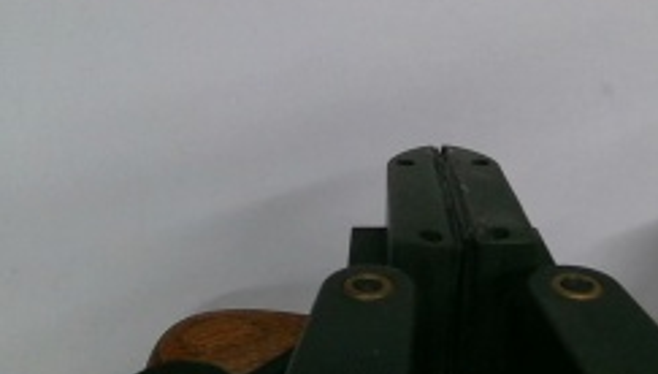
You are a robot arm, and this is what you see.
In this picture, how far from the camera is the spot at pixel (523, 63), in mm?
around 162mm
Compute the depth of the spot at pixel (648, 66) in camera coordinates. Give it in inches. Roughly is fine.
around 6in
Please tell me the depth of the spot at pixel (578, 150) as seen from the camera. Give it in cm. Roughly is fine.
around 15cm
